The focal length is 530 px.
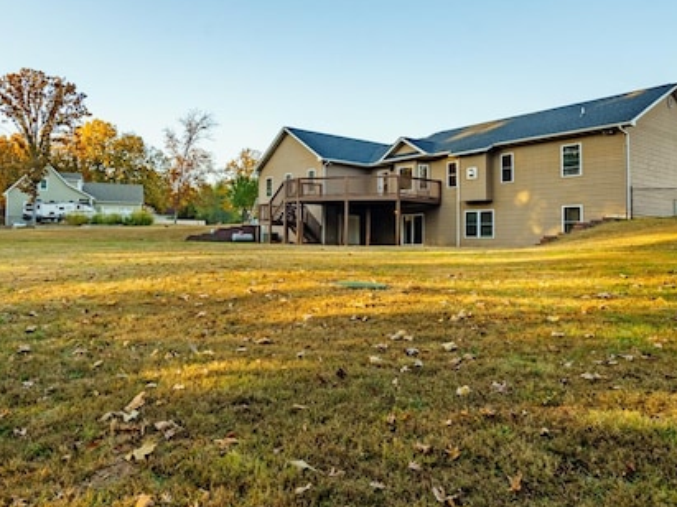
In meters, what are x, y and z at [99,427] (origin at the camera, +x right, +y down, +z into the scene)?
(-1.56, 1.13, 3.48)

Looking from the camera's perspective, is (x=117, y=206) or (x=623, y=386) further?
(x=117, y=206)

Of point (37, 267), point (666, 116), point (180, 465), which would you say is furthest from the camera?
point (666, 116)

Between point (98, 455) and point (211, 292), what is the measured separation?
196 inches

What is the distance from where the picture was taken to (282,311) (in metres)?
6.60

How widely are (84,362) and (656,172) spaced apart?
76.7 ft

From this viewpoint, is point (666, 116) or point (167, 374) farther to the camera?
point (666, 116)

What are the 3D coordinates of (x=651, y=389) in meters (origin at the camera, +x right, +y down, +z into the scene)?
(2.20, 0.95, 3.82)

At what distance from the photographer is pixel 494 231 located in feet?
82.3

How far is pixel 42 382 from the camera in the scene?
431 cm

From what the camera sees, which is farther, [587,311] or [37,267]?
[37,267]

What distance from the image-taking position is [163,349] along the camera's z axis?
5.08m

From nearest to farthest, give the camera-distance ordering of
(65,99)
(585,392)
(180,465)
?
1. (180,465)
2. (585,392)
3. (65,99)

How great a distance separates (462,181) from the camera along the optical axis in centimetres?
2592

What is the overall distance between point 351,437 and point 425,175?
82.4 ft

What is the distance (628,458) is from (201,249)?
16.0m

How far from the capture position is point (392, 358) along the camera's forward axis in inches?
186

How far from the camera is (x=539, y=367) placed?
14.2 ft

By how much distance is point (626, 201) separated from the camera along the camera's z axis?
20744 mm

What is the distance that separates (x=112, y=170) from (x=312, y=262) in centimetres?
6067

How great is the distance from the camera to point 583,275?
9.21 meters

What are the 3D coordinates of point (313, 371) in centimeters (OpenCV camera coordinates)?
(-20, 96, 439)

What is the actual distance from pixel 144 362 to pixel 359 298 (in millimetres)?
3264
